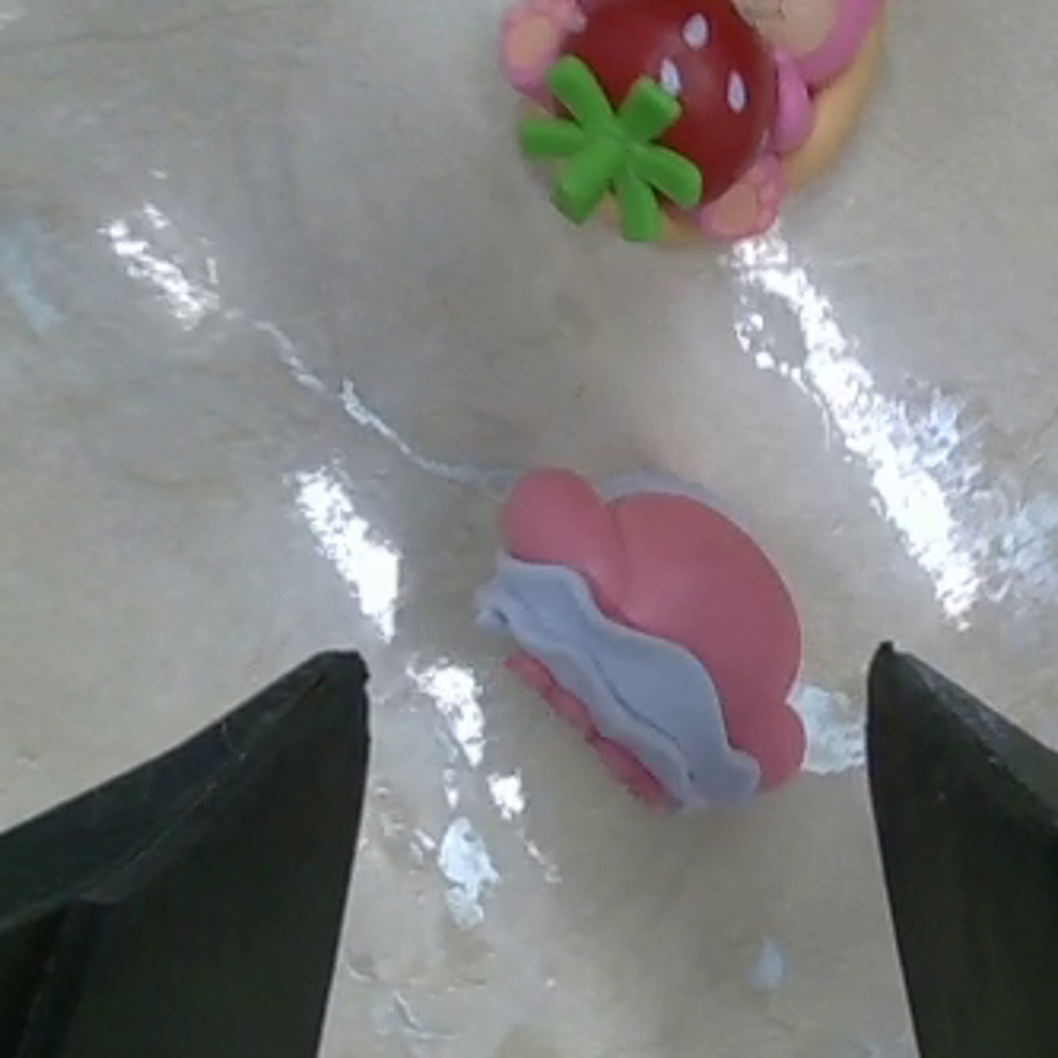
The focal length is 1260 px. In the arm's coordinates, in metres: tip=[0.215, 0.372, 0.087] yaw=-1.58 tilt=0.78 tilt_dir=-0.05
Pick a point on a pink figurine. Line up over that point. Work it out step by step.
Pink figurine: at (646, 611)
Spot straight below the gripper: (610, 653)
Offset right in the picture ~ 0.004 m
Offset up in the picture ~ 0.006 m
Picture right, in the arm's axes = (cos(yaw), sin(yaw)) = (cos(-1.58), sin(-1.58)) = (-0.009, -1.000)
Picture up, in the arm's axes = (-sin(yaw), cos(yaw)) = (1.000, -0.009)
Move = offset right * picture right + offset up * picture up = 0.004 * (-0.009, -1.000) + 0.006 * (1.000, -0.009) = (0.006, -0.004) m
New position = tip + move = (0.215, 0.372) + (0.006, -0.004) = (0.221, 0.368) m
Length of the move = sqrt(0.006**2 + (-0.004)**2) = 0.007 m
Already lined up (within 0.02 m)? 0.007 < 0.02, so yes
